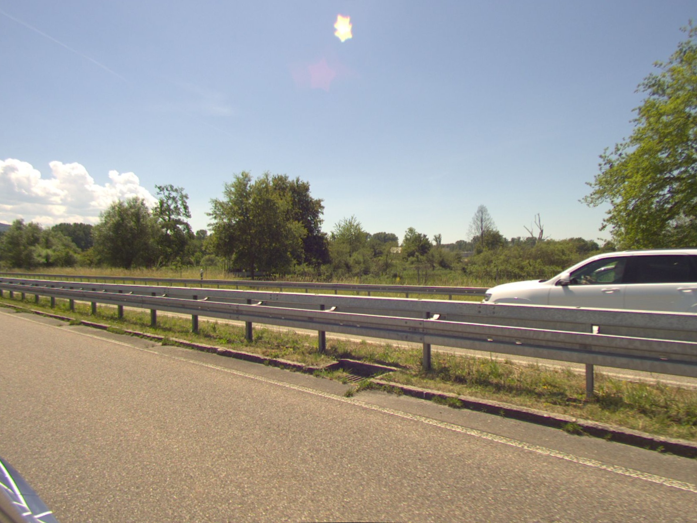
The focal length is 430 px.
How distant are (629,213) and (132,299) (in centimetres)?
2252

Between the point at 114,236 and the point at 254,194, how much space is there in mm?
31062

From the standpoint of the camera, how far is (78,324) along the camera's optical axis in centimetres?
1166

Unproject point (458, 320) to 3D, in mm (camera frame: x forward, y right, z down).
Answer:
(5207, 1324, 694)

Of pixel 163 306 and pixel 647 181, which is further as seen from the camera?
pixel 647 181

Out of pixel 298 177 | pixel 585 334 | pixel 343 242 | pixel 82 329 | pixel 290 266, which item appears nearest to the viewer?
pixel 585 334

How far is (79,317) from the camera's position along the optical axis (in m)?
12.4

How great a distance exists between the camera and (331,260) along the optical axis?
184 feet

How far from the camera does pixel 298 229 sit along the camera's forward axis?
1580 inches

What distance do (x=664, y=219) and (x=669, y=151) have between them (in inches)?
162

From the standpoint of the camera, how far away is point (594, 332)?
4.85 m

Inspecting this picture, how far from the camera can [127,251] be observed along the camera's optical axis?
196 feet

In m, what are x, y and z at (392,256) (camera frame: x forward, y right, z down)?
(65.01, 6.52, -0.73)

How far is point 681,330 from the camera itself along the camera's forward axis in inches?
173

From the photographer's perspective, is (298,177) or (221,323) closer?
(221,323)

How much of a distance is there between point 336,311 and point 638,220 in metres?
20.0

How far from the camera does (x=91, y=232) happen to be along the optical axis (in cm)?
6107

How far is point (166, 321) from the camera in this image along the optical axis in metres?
11.5

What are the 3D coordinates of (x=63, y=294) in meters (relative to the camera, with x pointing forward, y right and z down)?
(14.65, -9.54, 1.07)

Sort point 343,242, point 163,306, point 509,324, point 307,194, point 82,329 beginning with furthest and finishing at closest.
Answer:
point 343,242
point 307,194
point 82,329
point 163,306
point 509,324

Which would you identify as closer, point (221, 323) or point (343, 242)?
point (221, 323)

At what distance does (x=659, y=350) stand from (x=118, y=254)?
67.2 meters

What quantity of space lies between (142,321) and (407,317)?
8.41 meters
